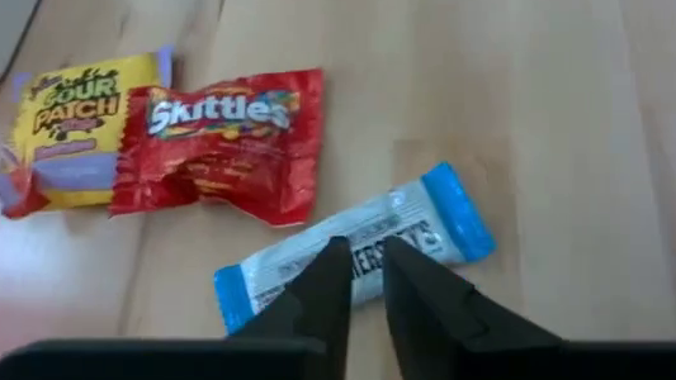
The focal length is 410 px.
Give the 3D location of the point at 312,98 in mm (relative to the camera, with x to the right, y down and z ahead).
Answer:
(-10, -36, 162)

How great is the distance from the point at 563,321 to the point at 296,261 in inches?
3.35

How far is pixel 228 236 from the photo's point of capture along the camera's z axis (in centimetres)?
15.4

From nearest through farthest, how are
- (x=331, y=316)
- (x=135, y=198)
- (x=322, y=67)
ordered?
1. (x=331, y=316)
2. (x=135, y=198)
3. (x=322, y=67)

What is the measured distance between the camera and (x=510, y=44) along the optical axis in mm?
158

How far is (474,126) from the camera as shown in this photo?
0.493ft

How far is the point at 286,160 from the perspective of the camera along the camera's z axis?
15.2cm

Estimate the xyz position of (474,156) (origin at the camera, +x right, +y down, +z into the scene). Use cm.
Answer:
(4.8, -1.2, 14.6)

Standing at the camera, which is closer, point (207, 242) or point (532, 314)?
point (532, 314)

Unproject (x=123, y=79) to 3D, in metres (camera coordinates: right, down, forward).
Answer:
(-0.093, -0.048, 0.174)

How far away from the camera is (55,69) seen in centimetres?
20.3

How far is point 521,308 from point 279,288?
7.7 cm

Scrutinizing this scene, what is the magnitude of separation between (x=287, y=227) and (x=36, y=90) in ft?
0.442

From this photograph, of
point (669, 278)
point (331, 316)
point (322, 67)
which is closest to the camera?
point (331, 316)

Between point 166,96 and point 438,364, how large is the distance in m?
0.145

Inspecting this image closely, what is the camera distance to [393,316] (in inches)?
3.68

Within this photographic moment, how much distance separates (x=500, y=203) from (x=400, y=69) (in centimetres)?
6.6

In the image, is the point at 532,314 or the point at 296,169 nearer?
the point at 532,314

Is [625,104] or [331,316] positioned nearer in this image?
[331,316]

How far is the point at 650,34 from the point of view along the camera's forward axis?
0.488 feet

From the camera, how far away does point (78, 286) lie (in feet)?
0.524

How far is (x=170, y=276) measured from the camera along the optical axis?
0.504ft

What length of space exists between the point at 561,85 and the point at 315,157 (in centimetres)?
9.3
